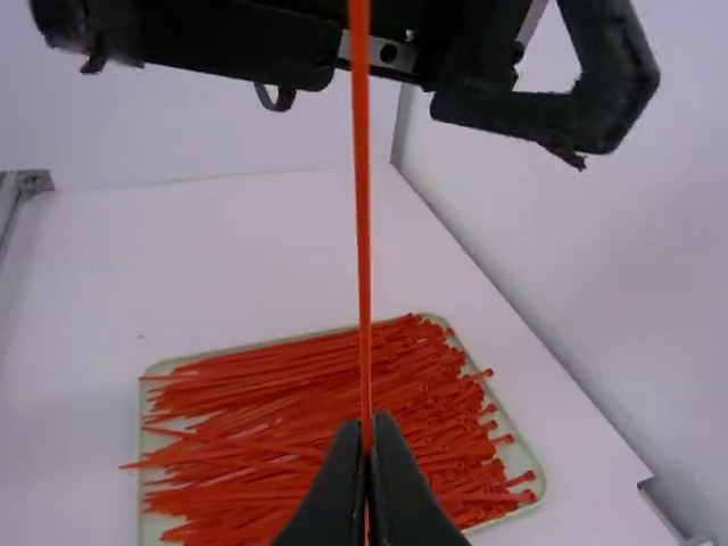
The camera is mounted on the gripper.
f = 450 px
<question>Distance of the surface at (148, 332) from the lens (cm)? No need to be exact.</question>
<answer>54 cm</answer>
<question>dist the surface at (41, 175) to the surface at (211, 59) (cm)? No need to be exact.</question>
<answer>77 cm</answer>
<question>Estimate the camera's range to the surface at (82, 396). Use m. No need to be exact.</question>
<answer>0.46 m</answer>
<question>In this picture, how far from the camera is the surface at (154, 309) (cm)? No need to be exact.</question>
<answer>56 cm</answer>
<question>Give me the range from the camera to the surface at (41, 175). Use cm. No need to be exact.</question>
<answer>71 cm</answer>
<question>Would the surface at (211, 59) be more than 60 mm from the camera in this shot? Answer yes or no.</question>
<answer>Yes</answer>
